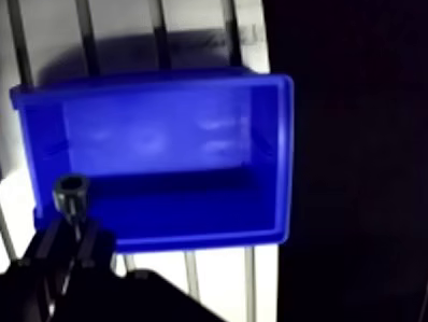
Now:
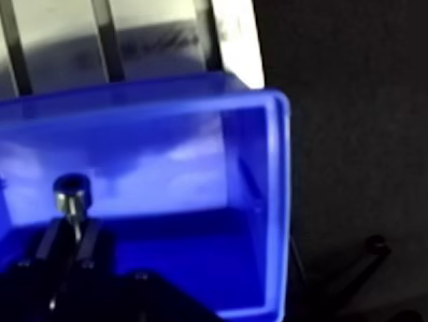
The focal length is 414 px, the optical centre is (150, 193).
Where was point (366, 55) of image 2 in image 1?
[348, 67]
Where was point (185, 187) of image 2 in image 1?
[210, 151]
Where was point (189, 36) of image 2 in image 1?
[219, 40]
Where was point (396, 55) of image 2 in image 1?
[376, 67]
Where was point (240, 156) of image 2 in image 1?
[254, 125]
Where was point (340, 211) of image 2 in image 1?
[321, 213]
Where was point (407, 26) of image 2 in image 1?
[387, 40]
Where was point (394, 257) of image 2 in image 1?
[372, 258]
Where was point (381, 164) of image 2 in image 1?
[360, 169]
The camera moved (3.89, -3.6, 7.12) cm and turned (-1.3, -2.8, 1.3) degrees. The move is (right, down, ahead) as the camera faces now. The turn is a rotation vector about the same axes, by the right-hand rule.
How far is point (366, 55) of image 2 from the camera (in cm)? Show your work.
In image 1: (348, 67)
Lens distortion: too large to triangulate
Estimated depth ≈ 104.2 cm
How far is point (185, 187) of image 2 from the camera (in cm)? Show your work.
In image 1: (210, 151)
Lens distortion: small
Without the rotation = (210, 151) rotated by (1.3, 2.8, -1.3) degrees = (230, 139)
Parallax in y = 139 - 187 = -48 px
Pixels from centre = 139 - 193 = -54 px
Depth = (focal length · move down - pixels from centre · move ahead) / parallax = (414 · (-3.6) - (-54) · 7.12) / (-48) = (-1490.4 - (-384.48)) / (-48) = -1105.92 / (-48) = 23.0 cm
